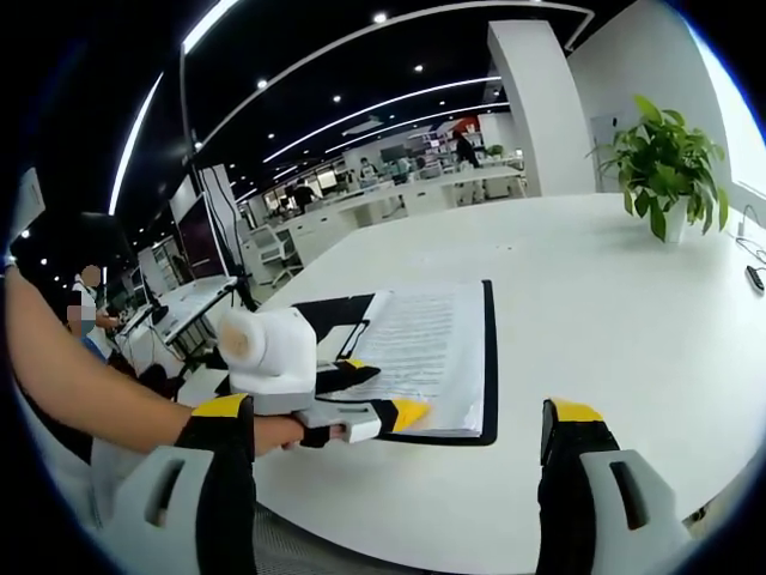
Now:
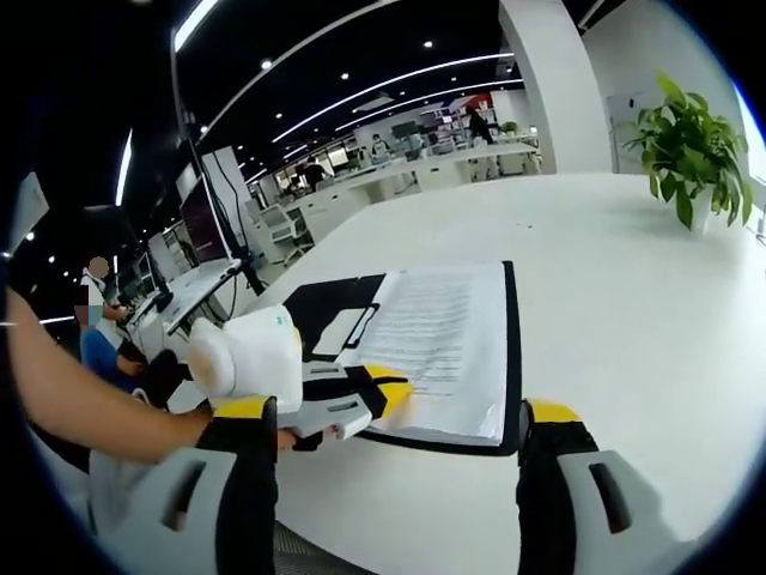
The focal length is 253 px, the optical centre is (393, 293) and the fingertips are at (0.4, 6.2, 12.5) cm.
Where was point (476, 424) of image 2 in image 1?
[460, 419]
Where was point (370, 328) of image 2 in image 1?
[361, 341]
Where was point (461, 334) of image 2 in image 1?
[444, 345]
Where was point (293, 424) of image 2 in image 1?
[301, 408]
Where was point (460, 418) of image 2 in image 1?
[445, 415]
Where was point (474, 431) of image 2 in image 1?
[458, 425]
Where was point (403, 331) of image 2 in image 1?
[392, 343]
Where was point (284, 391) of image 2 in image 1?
[302, 373]
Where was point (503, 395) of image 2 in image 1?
[482, 394]
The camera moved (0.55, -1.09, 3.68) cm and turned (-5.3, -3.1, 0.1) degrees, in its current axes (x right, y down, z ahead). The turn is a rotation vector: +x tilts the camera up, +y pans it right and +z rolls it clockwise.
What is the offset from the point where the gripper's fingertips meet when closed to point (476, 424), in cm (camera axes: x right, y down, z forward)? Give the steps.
In image 1: (460, 419)
Lens distortion: too large to triangulate
Estimated depth ≈ 18.4 cm
Right of the camera ≈ 7.0 cm
Down from the camera ≈ 11.1 cm
From the fingertips = (right, down, depth) − fingertips = (7.0, 11.1, 18.4) − (0.4, 6.2, 12.5) = (6.6, 4.9, 5.9) cm
Between the fingers? no
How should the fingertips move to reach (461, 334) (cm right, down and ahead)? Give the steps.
In image 1: (444, 345)
Lens distortion: small
Corrected for the turn = (444, 345) rotated by (5.3, 3.1, -0.1) degrees = (458, 321)
Shift in y = 321 − 334 = -13 px
Pixels from centre = 321 − 293 = 28 px
Depth = (focal length × move down − pixels from centre × move ahead) / shift = (253 × (-1.09) − 28 × 3.68) / (-13) = (-275.77 − 103.04) / (-13) = -378.81 / (-13) = 29.1 cm
Right of the camera ≈ 8.1 cm
Down from the camera ≈ 5.0 cm
From the fingertips = (right, down, depth) − fingertips = (8.1, 5.0, 29.1) − (0.4, 6.2, 12.5) = (7.7, -1.2, 16.6) cm
Between the fingers? no
